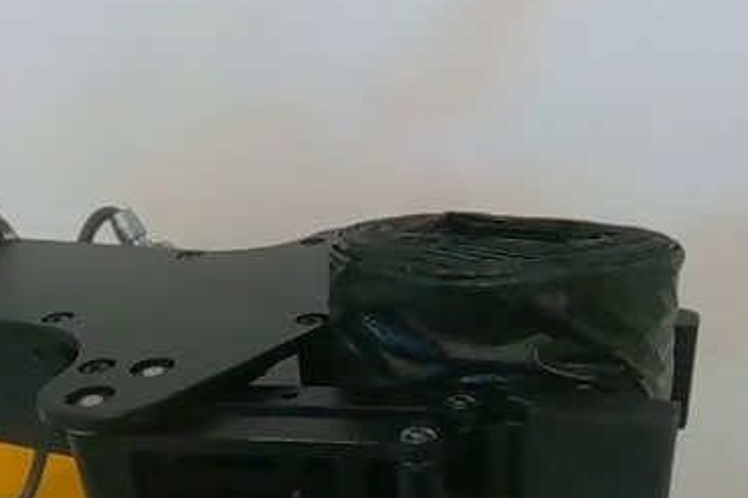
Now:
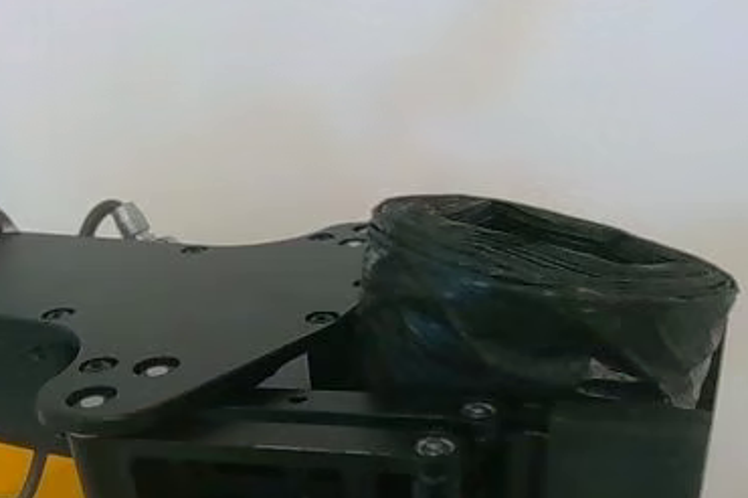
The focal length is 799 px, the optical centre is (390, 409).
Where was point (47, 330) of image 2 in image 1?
[47, 334]
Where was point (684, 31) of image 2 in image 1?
[676, 34]
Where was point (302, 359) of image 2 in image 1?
[293, 359]
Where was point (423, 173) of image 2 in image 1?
[420, 175]
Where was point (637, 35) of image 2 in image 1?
[631, 38]
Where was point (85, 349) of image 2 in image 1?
[84, 351]
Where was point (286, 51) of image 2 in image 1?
[283, 55]
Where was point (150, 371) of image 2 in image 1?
[146, 371]
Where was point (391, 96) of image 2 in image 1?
[387, 99]
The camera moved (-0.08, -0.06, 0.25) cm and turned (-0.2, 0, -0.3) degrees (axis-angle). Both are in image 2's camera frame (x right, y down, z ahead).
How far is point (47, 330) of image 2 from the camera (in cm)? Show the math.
Same point in image 1: (47, 334)
Lens distortion: small
Without the rotation = (47, 334) rotated by (0.2, 0, 0.3) degrees = (47, 329)
Shift in y = 329 - 330 = -1 px, too small to triangulate
Depth by eye ~ 11.9 cm
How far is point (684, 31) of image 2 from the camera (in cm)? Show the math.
Same point in image 1: (676, 34)
Lens distortion: small
Without the rotation = (676, 34) rotated by (0.2, 0, 0.3) degrees = (678, 32)
Shift in x = 678 - 684 = -6 px, too small to triangulate
Depth by eye ~ 26.6 cm
